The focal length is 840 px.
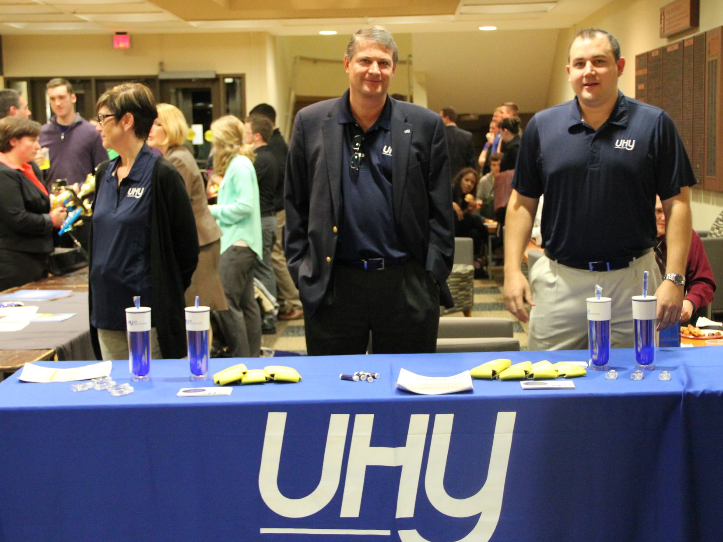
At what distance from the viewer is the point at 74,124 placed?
577cm

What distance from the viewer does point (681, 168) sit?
2594 mm

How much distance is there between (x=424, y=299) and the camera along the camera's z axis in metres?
2.76

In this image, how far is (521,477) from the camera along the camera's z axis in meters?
2.14

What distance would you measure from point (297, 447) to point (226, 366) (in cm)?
47

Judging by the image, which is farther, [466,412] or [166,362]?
[166,362]

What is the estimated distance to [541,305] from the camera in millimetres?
2812

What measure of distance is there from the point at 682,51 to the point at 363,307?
6291 millimetres

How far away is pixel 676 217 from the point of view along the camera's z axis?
2610mm

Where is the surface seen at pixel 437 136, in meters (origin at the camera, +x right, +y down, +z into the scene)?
(0.25, -0.45, 2.80)

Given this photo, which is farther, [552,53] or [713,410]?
[552,53]

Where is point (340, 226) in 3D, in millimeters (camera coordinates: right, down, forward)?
(-69, -145, 2739)

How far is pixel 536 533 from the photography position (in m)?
2.14

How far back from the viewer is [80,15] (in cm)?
1071

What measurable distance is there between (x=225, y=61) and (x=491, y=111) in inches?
219

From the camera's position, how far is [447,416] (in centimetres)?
212

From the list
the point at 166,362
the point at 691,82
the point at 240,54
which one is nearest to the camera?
the point at 166,362

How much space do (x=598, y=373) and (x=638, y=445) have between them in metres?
0.24

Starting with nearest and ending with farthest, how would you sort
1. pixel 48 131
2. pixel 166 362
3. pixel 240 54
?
pixel 166 362, pixel 48 131, pixel 240 54

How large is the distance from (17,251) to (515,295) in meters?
2.90

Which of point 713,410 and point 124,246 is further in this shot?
point 124,246

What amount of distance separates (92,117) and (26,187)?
890 cm

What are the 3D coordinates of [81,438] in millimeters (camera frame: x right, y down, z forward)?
(-717, 429, 2148)
